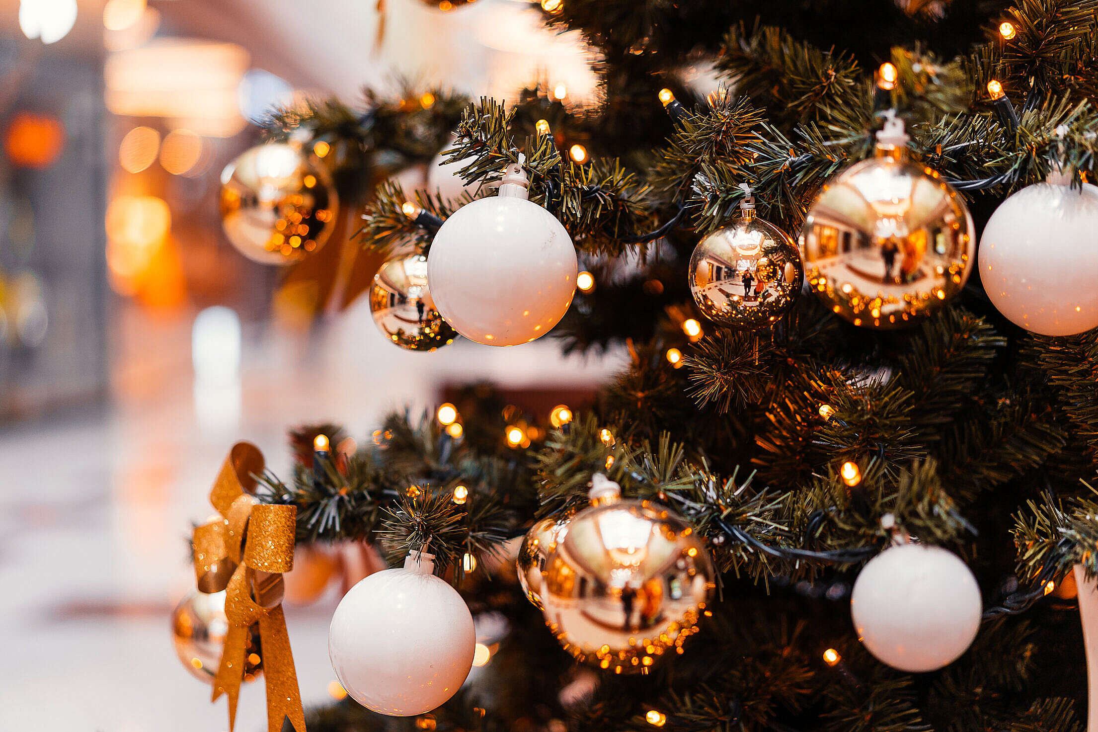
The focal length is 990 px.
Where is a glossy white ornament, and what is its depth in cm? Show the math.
Pixel: (502, 268)
Endpoints: (495, 345), (515, 165)
Size in the image = √((515 − 495)² + (345 − 165)²) = 181 px
Physical size ≈ 7.9 cm
Depth = focal length × physical size / size in the image = 990 × 7.9 / 181 = 43.2 cm
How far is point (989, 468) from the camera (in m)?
0.53
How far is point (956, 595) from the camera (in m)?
0.39
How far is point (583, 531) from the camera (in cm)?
39.5
